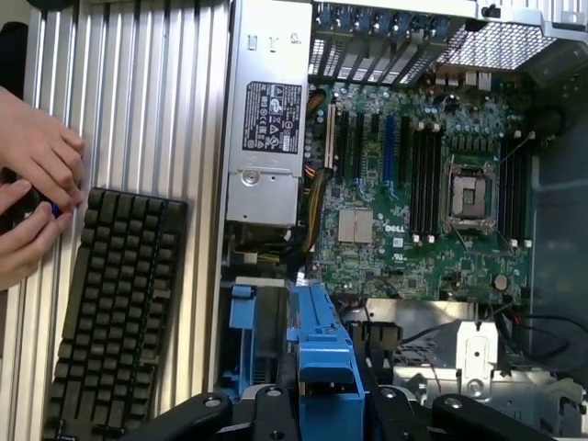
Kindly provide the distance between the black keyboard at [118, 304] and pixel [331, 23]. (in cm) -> Approx. 40.5 centimeters
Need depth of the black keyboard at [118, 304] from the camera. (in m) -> Approx. 0.445 meters
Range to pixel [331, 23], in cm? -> Approx. 37.0 centimeters
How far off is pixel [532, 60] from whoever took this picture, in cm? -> Approx. 43.0 centimeters
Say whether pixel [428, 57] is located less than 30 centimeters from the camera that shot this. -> No
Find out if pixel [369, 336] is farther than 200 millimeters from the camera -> Yes
